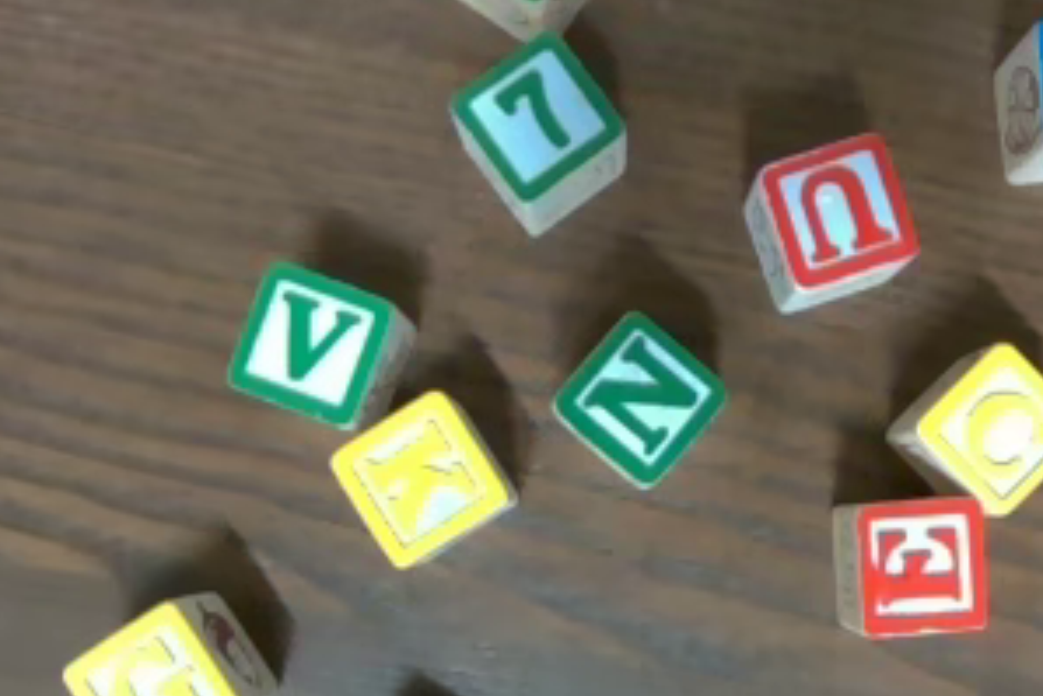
- From this camera angle, which side of the pale yellow-faced cube @ (x=418, y=473) should you avoid searching to find the green block @ (x=645, y=393): left or right?
- Left.
- Quick one: tapping the pale yellow-faced cube @ (x=418, y=473) to move it nearer the green block @ (x=645, y=393). left or right side, as seen in the image?
- Left.
